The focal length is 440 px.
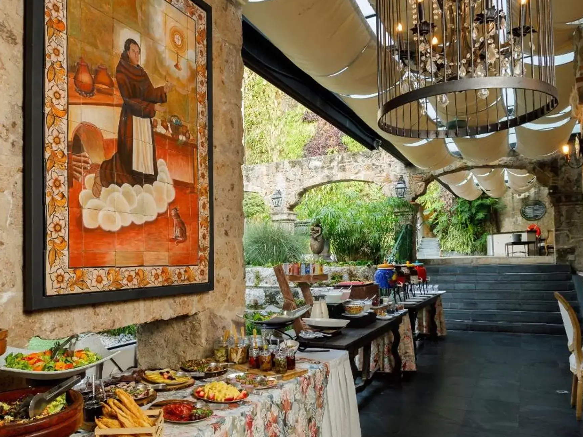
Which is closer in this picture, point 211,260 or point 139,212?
point 139,212

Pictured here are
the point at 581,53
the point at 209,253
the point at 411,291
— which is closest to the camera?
the point at 209,253

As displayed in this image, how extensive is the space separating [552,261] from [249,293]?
8493mm

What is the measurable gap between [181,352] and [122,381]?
0.63 meters

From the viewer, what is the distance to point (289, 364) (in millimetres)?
2255

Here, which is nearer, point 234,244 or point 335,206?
point 234,244

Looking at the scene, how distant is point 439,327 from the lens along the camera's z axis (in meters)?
7.12

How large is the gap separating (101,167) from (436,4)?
1.97 meters

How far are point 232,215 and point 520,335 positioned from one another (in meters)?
6.40

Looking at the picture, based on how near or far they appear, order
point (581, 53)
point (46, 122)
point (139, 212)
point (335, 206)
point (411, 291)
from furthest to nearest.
point (335, 206)
point (411, 291)
point (581, 53)
point (139, 212)
point (46, 122)

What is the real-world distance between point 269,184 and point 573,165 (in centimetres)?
839

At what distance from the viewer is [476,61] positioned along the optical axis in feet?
7.71

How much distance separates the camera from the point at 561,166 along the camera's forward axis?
34.6ft

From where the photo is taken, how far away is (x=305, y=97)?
201 inches

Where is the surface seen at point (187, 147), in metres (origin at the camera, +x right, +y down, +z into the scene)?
(-0.58, -0.38, 2.43)

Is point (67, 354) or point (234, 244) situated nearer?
point (67, 354)

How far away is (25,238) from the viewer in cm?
160

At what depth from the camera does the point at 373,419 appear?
3.58m

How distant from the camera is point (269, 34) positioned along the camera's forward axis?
3.74 meters

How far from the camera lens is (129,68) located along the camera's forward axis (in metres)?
2.07

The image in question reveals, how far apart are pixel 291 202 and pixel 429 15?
33.3ft

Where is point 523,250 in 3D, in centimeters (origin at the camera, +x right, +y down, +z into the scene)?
(827, 122, 1659)

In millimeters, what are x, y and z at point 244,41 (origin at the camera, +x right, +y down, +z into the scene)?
(-424, -1528, 3988)
